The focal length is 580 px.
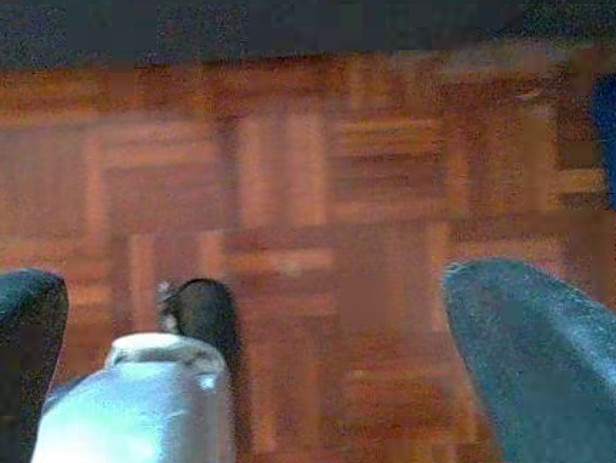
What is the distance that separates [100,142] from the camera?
622mm

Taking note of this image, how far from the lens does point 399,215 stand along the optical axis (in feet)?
2.147

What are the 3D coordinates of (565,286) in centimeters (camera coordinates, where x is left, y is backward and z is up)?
(-3.5, -8.3, -0.8)

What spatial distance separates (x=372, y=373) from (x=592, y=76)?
40.1 cm

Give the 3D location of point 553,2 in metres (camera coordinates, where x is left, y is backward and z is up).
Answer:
(-0.206, -0.518, 0.194)

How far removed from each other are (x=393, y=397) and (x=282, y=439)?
132mm

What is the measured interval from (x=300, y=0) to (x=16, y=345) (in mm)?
416

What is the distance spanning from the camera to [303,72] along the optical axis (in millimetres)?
642

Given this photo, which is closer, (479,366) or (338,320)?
(479,366)

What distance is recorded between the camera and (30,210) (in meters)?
0.616

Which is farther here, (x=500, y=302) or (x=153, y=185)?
(x=153, y=185)

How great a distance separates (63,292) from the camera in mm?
97

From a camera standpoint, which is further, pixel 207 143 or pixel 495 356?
pixel 207 143

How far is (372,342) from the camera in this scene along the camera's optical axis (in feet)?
2.127

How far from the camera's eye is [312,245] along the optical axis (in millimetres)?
645

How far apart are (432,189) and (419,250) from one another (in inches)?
2.72

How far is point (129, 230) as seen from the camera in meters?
0.627

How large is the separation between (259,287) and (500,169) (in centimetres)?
29.6

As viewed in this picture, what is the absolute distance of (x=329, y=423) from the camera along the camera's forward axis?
2.113ft

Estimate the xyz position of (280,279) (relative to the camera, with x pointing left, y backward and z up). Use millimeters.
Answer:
(31, -641, -53)

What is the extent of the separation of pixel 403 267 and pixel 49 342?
584 mm
